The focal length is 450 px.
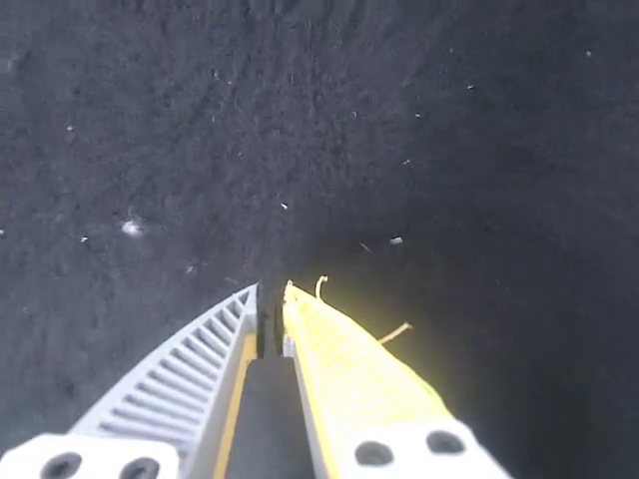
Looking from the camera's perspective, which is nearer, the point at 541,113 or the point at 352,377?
the point at 352,377

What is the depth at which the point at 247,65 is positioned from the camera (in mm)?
149

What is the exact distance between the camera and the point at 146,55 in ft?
0.49

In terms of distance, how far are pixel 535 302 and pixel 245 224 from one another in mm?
100

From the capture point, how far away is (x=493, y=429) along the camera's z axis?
0.503 feet

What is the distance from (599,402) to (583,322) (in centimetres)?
2.8

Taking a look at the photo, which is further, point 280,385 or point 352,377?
point 280,385

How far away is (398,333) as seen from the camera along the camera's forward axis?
153mm

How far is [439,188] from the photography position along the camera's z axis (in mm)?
152

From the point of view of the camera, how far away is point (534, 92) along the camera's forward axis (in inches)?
5.96

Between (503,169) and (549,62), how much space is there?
3.8 cm

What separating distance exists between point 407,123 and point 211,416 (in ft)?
0.36

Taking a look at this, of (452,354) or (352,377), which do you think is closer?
(352,377)

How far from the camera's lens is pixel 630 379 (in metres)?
0.15

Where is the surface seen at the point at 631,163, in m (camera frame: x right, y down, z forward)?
(0.108, -0.023, 0.152)

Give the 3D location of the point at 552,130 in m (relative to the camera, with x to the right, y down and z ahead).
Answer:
(0.081, -0.034, 0.152)

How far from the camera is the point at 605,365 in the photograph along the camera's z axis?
6.02 inches

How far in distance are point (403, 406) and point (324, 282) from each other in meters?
0.07

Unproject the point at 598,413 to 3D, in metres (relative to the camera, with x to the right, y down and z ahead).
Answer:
(0.098, 0.061, 0.153)

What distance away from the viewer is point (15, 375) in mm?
152

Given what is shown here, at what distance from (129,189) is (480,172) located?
0.382 ft
